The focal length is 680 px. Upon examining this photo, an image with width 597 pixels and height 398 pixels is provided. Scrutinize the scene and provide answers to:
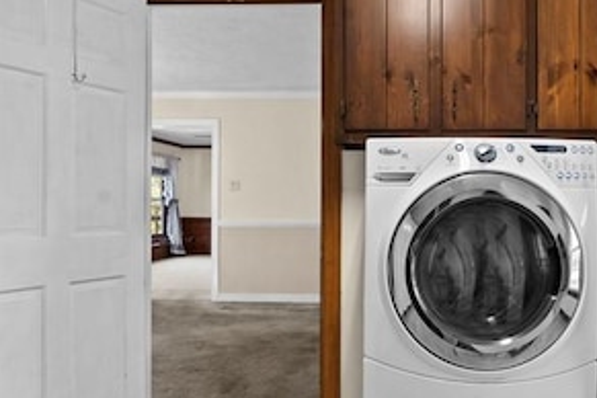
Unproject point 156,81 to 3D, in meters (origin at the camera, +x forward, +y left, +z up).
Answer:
(7.19, 1.41, 1.21)

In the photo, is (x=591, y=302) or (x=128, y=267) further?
(x=128, y=267)

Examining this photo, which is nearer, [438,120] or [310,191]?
[438,120]

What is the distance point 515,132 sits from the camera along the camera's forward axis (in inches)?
93.6

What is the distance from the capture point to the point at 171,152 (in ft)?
44.5

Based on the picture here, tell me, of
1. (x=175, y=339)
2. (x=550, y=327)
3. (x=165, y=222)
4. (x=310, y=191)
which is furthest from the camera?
(x=165, y=222)

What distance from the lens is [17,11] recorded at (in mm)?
2460

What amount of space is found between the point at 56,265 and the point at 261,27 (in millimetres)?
2936

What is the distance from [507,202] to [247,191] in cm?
599

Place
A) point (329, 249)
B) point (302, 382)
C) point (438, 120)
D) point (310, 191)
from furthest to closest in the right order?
1. point (310, 191)
2. point (302, 382)
3. point (329, 249)
4. point (438, 120)

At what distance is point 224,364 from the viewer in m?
4.52

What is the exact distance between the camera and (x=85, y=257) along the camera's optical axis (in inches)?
107

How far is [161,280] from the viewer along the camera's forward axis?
9643mm

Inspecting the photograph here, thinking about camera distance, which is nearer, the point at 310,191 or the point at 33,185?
the point at 33,185

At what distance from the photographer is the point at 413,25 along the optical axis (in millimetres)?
2434

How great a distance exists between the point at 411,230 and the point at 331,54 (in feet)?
4.42

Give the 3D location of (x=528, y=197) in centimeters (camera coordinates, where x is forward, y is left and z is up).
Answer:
(177, -63, 0)

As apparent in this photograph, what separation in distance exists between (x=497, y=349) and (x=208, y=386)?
2553 mm

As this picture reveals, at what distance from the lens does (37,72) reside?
2518 millimetres

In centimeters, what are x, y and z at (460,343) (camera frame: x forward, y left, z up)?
(179, -44, -39)

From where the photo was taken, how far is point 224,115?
25.3 feet

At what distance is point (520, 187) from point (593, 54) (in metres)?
0.88

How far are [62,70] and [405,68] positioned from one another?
124 cm
